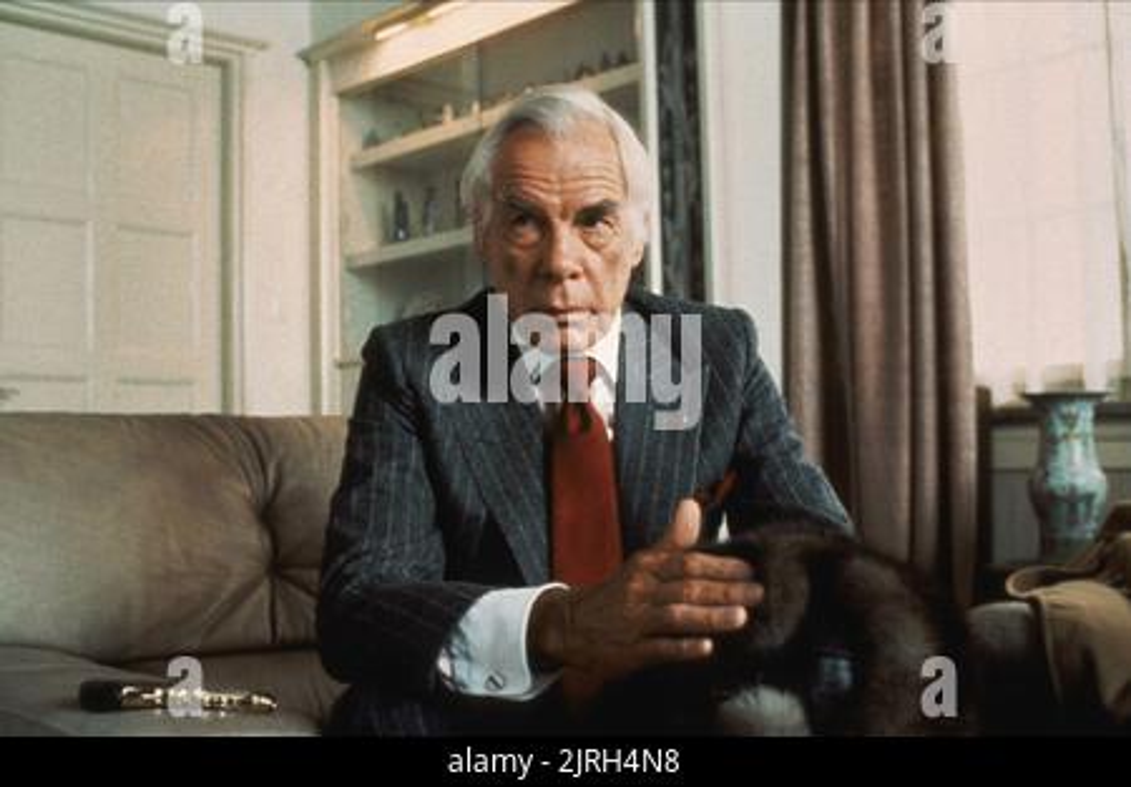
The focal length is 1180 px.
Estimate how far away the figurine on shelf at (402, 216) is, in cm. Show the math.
Edge pixels: (401, 191), (401, 242)
Real span ≈ 16.8 cm
Span in pixels = 242 - 191 = 51 px
Depth = focal length * real span / span in pixels = 1180 * 16.8 / 51 = 388.7 cm
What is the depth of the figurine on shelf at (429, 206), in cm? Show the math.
Edge pixels: (431, 185), (428, 234)
Real span ≈ 15.9 cm
Span in pixels = sqrt((431 - 428)^2 + (234 - 185)^2) = 49 px
Depth = focal length * real span / span in pixels = 1180 * 15.9 / 49 = 382.9 cm
